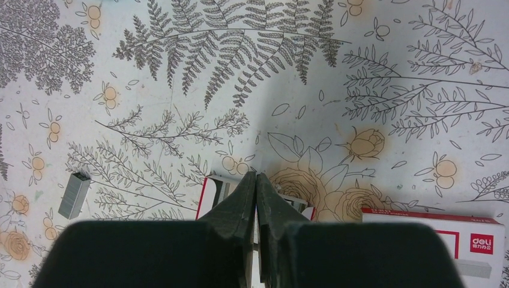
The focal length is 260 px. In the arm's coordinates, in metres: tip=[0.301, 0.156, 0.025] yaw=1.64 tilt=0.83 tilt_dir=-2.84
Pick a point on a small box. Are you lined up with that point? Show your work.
Small box: at (472, 235)
Going straight down, the gripper lands at: (263, 172)
Error right in the image ≈ 0.114 m
Error up in the image ≈ -0.028 m
Image right, in the arm's axes = (cos(yaw), sin(yaw)) = (cos(1.64), sin(1.64)) = (-0.069, 0.998)
Image up, in the arm's axes = (-sin(yaw), cos(yaw)) = (-0.998, -0.069)
Move = error right · image right + error up · image up = 0.114 · (-0.069, 0.998) + (-0.028) · (-0.998, -0.069) = (0.020, 0.116) m
Goal = tip + move = (0.301, 0.156) + (0.020, 0.116) = (0.321, 0.272) m
Distance to move = √(0.020² + 0.116²) = 0.118 m
Lined up (within 0.02 m)? 0.118 ≥ 0.02, so no
